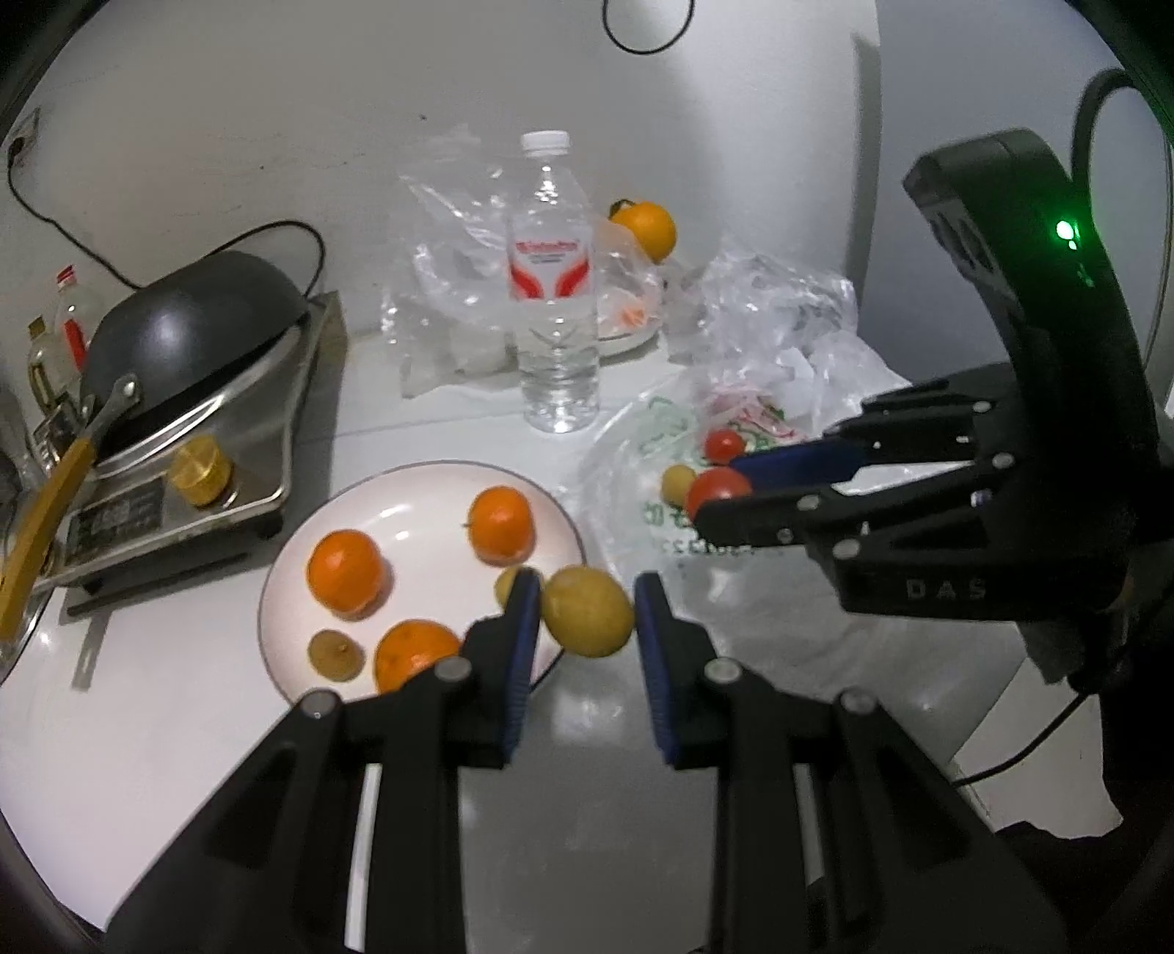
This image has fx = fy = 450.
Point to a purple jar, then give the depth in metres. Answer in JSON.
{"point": null, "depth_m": null}
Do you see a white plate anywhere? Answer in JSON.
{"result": true}
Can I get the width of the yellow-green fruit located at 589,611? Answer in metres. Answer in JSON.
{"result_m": 0.023}
